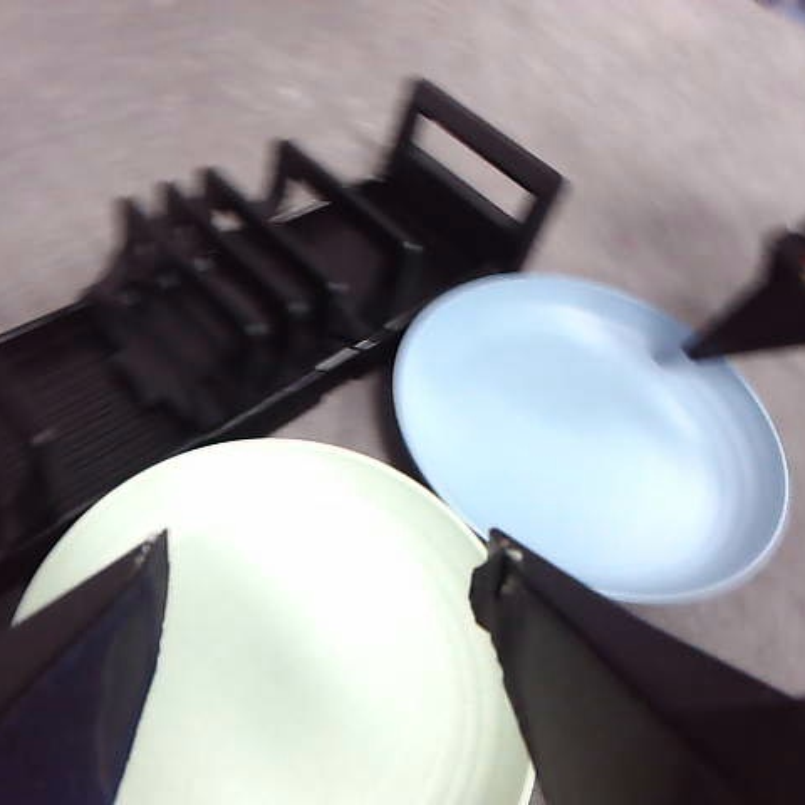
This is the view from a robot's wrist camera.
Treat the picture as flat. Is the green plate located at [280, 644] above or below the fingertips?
below
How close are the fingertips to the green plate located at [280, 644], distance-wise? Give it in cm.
20.1 centimeters
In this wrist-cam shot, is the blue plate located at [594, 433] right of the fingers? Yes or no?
yes
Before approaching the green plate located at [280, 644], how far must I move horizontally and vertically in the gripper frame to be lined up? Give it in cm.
left: 2.0 centimeters, then down: 13.4 centimeters
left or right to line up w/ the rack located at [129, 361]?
left
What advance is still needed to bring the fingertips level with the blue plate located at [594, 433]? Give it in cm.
26.7 centimeters
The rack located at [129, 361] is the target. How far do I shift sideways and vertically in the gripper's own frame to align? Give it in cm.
left: 9.8 centimeters, then down: 4.1 centimeters
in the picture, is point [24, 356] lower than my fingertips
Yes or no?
no
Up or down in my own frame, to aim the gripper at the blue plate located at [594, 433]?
down
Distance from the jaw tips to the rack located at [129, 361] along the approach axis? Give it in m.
0.246 meters
